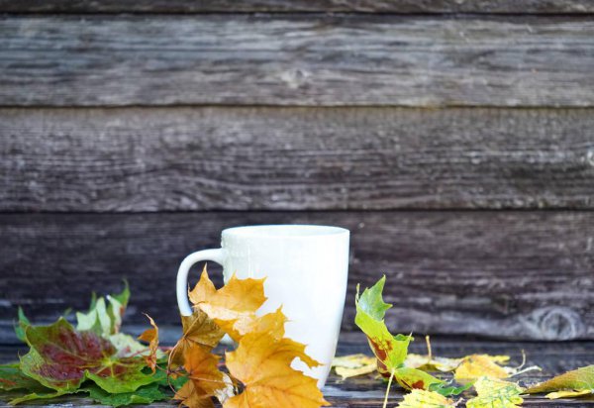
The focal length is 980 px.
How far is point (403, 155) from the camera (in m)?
0.897
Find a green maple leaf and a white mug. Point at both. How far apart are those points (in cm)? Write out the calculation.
Green maple leaf: at (78, 360), depth ≈ 71.3 cm
White mug: at (288, 280), depth ≈ 66.4 cm
Offset across the image ≈ 16.5 cm
Depth offset = 71.3 − 66.4 = 4.9 cm
Distance = √(offset across the image² + depth offset²) = √(16.5² + 4.9²) = 17.2 cm
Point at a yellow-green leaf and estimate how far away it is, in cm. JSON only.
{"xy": [379, 330], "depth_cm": 64.8}
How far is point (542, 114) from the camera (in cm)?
89.7
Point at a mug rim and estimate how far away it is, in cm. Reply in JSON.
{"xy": [284, 231], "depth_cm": 72.9}
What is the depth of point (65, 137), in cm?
89.2
